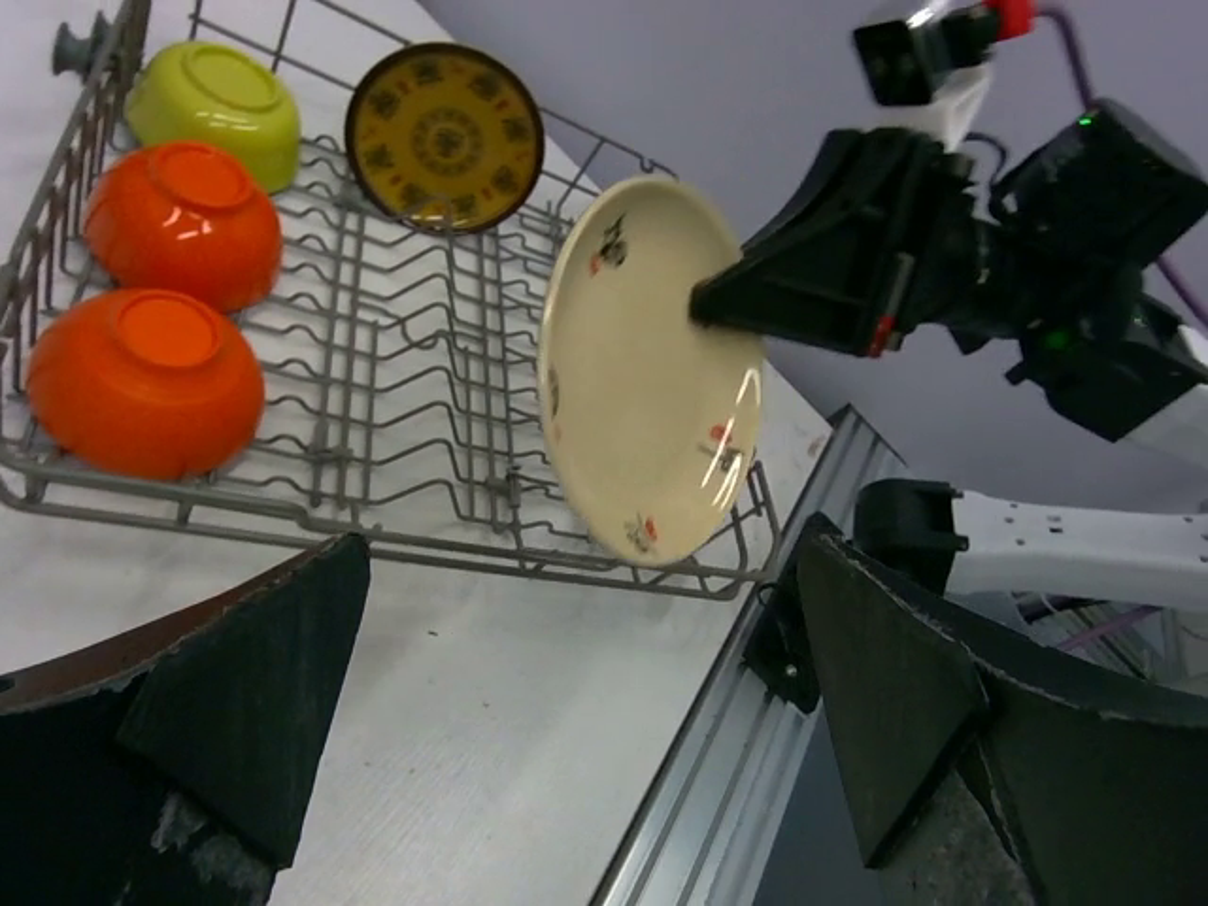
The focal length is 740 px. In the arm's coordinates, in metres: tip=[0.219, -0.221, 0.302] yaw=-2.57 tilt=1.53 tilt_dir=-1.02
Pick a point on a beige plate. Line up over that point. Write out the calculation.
Beige plate: pixel (648, 391)
Spot straight below the gripper: (270, 846)
Offset right in the image ≈ 0.067 m
Offset up in the image ≈ 0.141 m
Image right, in the arm's axes = (cos(yaw), sin(yaw)) = (cos(-2.57), sin(-2.57)) = (-0.841, -0.541)
Image up, in the arm's axes = (-sin(yaw), cos(yaw)) = (0.541, -0.841)
Move = offset right × image right + offset up × image up = 0.067 × (-0.841, -0.541) + 0.141 × (0.541, -0.841) = (0.020, -0.155) m
New position = tip + move = (0.219, -0.221) + (0.020, -0.155) = (0.239, -0.376) m
Distance to move = √(0.020² + (-0.155)²) = 0.156 m
Lined up to begin with (within 0.02 m)? 0.156 ≥ 0.02, so no
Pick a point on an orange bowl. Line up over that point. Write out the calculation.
Orange bowl: pixel (144, 382)
Spot straight below the gripper: (270, 846)
Offset right in the image ≈ -0.124 m
Offset up in the image ≈ 0.179 m
Image right, in the arm's axes = (cos(yaw), sin(yaw)) = (cos(-2.57), sin(-2.57)) = (-0.841, -0.541)
Image up, in the arm's axes = (-sin(yaw), cos(yaw)) = (0.541, -0.841)
Move = offset right × image right + offset up × image up = -0.124 × (-0.841, -0.541) + 0.179 × (0.541, -0.841) = (0.201, -0.083) m
New position = tip + move = (0.219, -0.221) + (0.201, -0.083) = (0.420, -0.304) m
Distance to move = √(0.201² + (-0.083)²) = 0.217 m
Lined up to begin with (within 0.02 m)? 0.217 ≥ 0.02, so no
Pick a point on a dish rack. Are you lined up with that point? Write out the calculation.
Dish rack: pixel (391, 338)
Spot straight below the gripper: (270, 846)
Offset right in the image ≈ -0.009 m (measured parallel to the ground, though from here the point appears right of the landing spot)
Offset up in the image ≈ 0.328 m
Image right, in the arm's axes = (cos(yaw), sin(yaw)) = (cos(-2.57), sin(-2.57)) = (-0.841, -0.541)
Image up, in the arm's axes = (-sin(yaw), cos(yaw)) = (0.541, -0.841)
Move = offset right × image right + offset up × image up = -0.009 × (-0.841, -0.541) + 0.328 × (0.541, -0.841) = (0.185, -0.271) m
New position = tip + move = (0.219, -0.221) + (0.185, -0.271) = (0.404, -0.492) m
Distance to move = √(0.185² + (-0.271)²) = 0.328 m
Lined up (within 0.02 m)? 0.328 ≥ 0.02, so no
